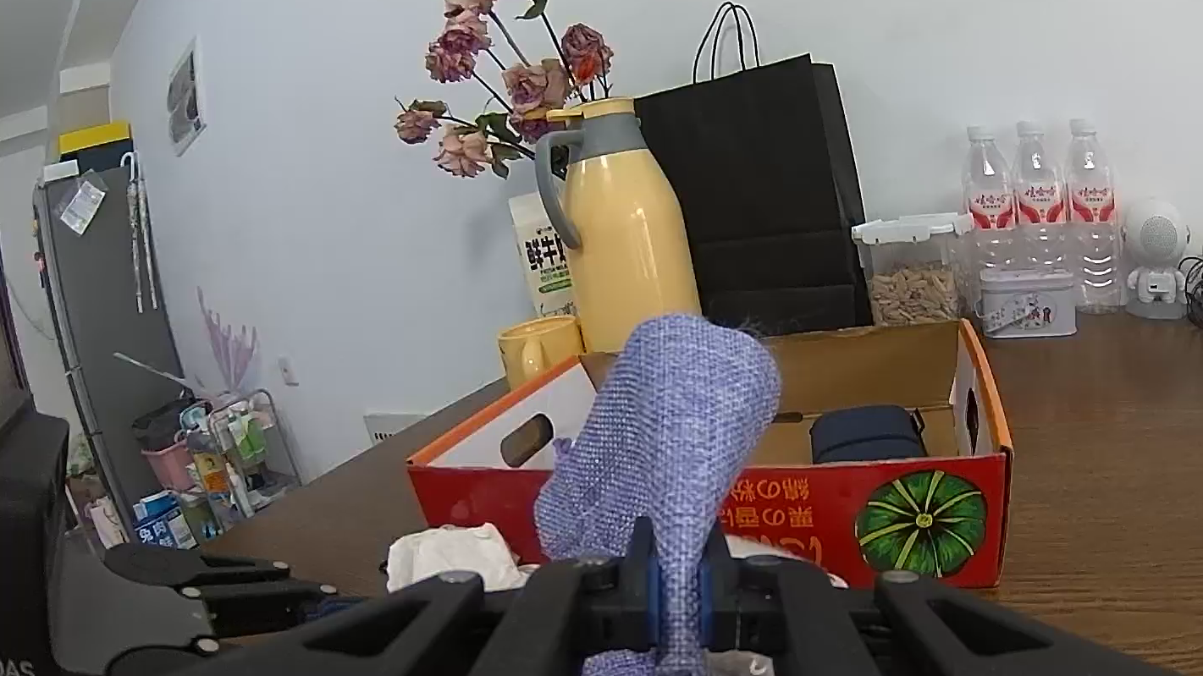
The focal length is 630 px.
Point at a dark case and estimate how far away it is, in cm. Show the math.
Position in the image: (864, 432)
Opposite edges: (810, 436), (923, 430)
Span in pixels = √((923 − 810)² + (436 − 430)²) = 113 px
Real span ≈ 7.2 cm
Depth = focal length × real span / span in pixels = 630 × 7.2 / 113 = 40.1 cm
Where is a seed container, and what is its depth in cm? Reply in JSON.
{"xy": [913, 272], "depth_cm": 62.3}
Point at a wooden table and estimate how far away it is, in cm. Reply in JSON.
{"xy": [1183, 491], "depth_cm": 26.9}
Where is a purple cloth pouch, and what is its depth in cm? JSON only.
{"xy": [665, 448], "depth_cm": 12.7}
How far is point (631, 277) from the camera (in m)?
0.660
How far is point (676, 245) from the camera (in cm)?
67.7
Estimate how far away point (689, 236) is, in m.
0.769
